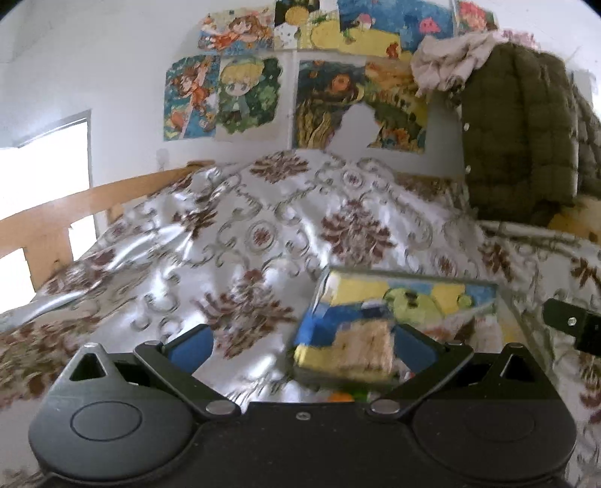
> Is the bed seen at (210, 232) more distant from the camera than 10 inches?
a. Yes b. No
a
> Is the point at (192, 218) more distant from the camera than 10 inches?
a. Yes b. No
a
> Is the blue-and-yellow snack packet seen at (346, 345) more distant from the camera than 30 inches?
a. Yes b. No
b
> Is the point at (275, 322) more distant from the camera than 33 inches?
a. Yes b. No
b
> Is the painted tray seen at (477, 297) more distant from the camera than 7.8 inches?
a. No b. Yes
b
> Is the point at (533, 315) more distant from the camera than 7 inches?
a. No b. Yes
b
